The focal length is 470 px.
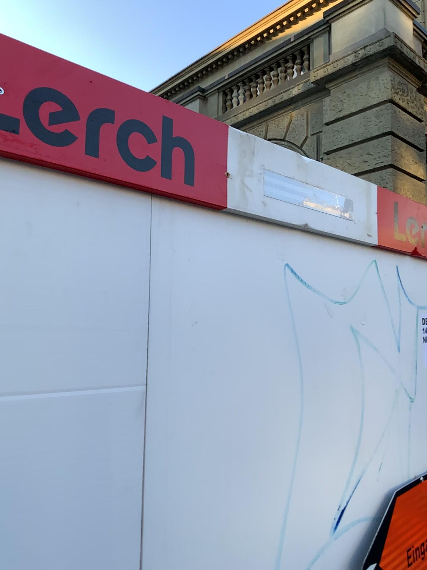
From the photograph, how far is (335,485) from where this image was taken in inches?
39.4

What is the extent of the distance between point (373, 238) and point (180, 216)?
1.84 ft

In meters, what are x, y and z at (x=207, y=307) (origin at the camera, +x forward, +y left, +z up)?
(0.79, 0.01, -0.05)

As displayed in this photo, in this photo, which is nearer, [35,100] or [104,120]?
[35,100]

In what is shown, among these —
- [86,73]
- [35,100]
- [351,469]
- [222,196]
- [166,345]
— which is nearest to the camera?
[35,100]

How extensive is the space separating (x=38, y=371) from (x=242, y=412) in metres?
0.38

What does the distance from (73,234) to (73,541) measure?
1.31 ft

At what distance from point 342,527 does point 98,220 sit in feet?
2.69

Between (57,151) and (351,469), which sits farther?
(351,469)

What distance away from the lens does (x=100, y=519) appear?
0.64 metres

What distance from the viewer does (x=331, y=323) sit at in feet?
3.37

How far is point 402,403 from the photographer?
3.88ft

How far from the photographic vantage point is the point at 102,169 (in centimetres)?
65

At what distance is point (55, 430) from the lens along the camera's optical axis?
23.9 inches

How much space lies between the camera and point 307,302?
3.20ft

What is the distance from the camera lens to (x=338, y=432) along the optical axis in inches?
40.0

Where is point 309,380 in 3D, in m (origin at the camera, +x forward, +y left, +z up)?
(0.95, -0.19, -0.21)

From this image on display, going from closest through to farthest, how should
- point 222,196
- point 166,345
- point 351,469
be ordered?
point 166,345 < point 222,196 < point 351,469

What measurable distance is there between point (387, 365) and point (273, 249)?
0.50 metres

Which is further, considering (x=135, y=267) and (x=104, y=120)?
(x=135, y=267)

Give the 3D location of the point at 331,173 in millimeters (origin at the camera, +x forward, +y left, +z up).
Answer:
(1063, -267, 236)

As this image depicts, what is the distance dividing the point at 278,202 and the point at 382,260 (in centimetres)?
43

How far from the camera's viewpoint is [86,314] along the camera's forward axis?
646 mm
